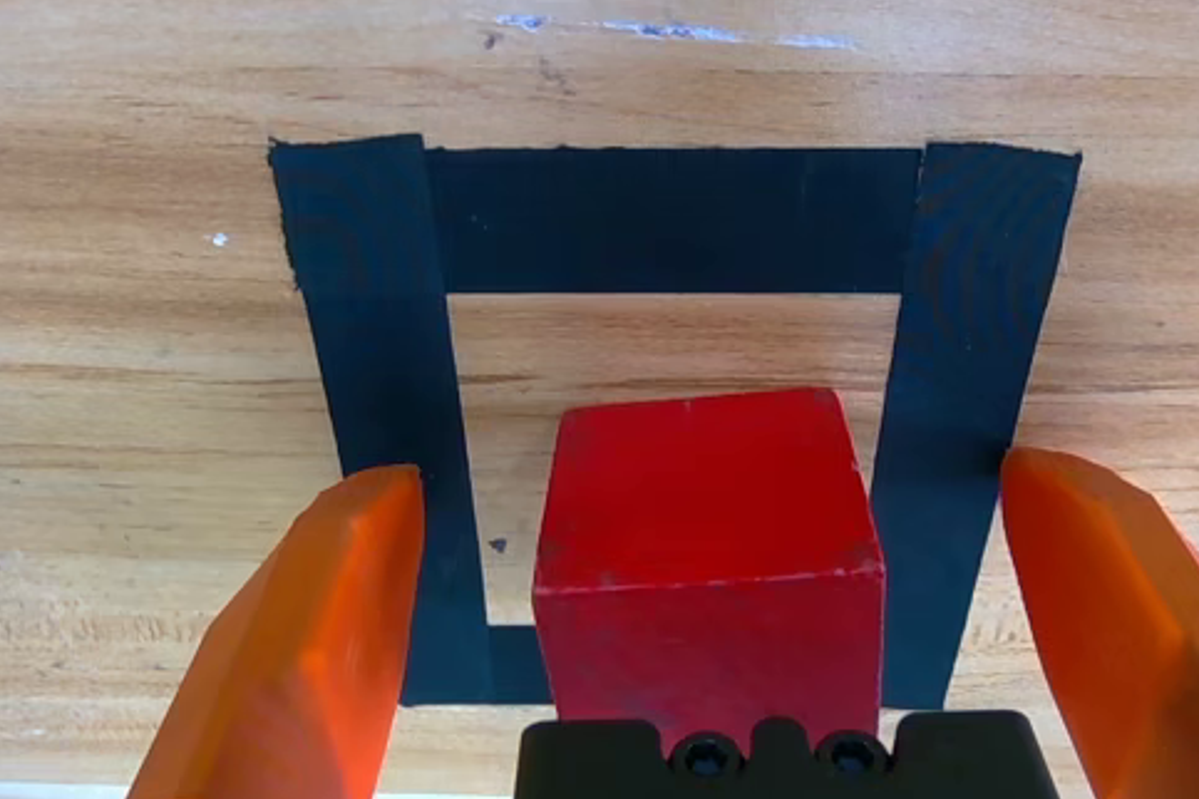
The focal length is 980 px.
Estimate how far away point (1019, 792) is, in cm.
6.6
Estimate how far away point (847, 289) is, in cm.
13.3
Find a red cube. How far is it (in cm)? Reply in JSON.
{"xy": [708, 574], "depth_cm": 11.5}
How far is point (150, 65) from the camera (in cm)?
11.9
